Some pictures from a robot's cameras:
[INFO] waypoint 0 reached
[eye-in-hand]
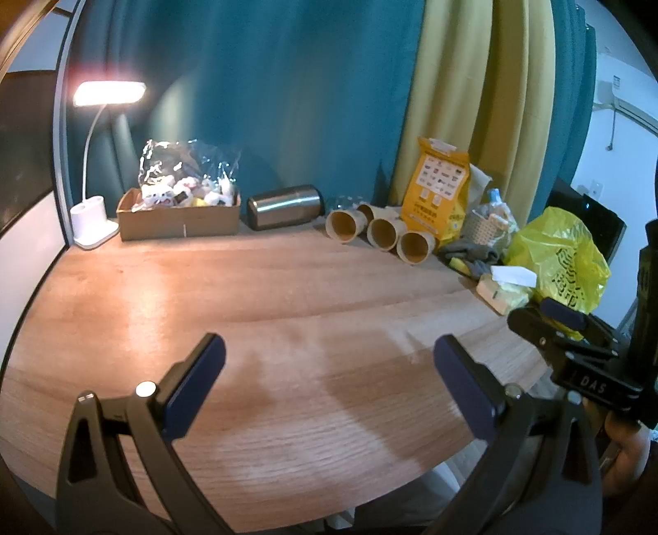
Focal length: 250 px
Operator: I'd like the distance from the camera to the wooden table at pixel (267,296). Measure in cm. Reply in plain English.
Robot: It's about 35.3 cm away.
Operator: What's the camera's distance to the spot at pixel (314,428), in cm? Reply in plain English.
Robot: Its depth is about 20.7 cm.
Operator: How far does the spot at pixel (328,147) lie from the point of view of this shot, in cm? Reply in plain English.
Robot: That's 56.4 cm.
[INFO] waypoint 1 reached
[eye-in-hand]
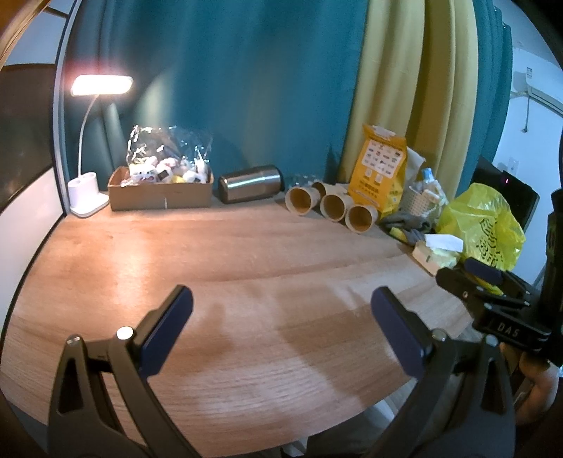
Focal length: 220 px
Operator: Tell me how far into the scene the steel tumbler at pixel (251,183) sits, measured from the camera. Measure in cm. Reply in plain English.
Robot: I'd estimate 52.4 cm.
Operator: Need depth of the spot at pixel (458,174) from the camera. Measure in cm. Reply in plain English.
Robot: 68.4 cm or so.
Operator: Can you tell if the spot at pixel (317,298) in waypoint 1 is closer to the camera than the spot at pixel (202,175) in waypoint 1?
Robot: yes
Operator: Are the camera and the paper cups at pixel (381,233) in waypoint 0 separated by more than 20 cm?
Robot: yes
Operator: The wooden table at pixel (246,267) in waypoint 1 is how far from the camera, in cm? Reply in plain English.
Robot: 35.0 cm.
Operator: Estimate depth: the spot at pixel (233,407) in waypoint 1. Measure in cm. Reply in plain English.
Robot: About 16.1 cm.
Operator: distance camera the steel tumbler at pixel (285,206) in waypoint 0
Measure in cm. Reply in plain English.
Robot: About 51.3 cm from the camera.
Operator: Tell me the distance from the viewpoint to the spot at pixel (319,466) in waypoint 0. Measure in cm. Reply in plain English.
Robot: It's roughly 17.3 cm from the lens.
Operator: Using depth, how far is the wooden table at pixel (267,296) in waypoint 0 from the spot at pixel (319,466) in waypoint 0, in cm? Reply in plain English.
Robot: Around 23.8 cm, point to point.
